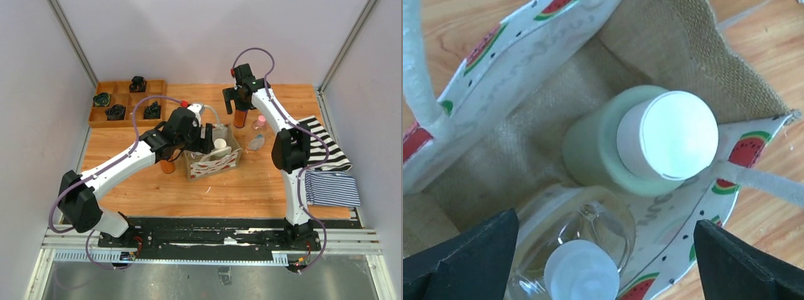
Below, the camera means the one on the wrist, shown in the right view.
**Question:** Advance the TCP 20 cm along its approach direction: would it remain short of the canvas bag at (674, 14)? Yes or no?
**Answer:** no

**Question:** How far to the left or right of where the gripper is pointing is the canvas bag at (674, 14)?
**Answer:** right 4 cm

